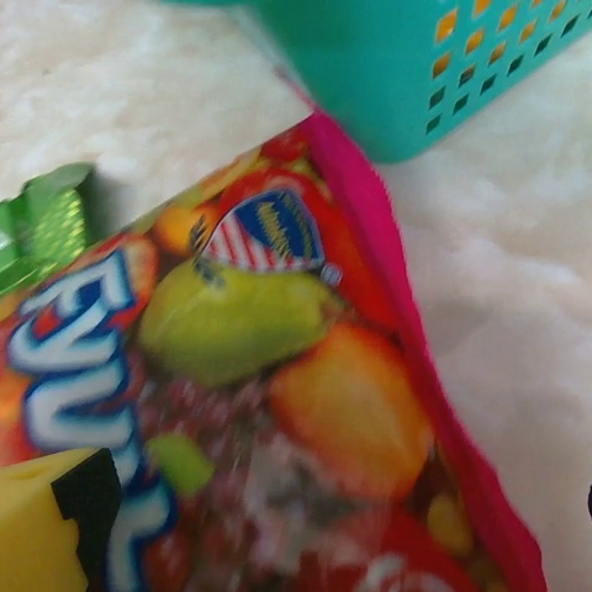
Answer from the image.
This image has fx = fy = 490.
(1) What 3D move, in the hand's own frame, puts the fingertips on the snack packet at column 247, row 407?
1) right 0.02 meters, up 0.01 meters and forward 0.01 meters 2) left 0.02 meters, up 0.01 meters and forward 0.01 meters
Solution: 2
